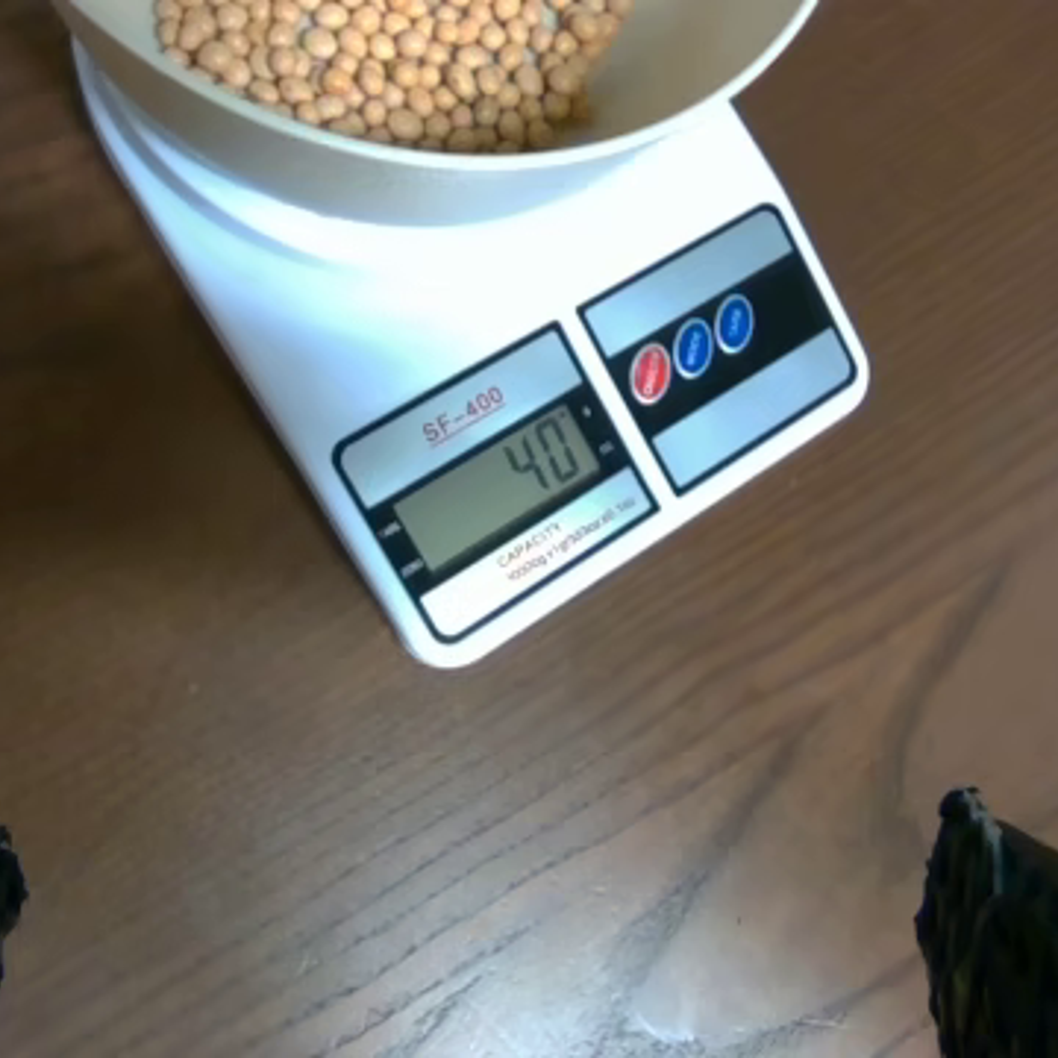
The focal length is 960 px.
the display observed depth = 24 centimetres.
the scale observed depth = 24 centimetres.
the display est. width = 2 centimetres.
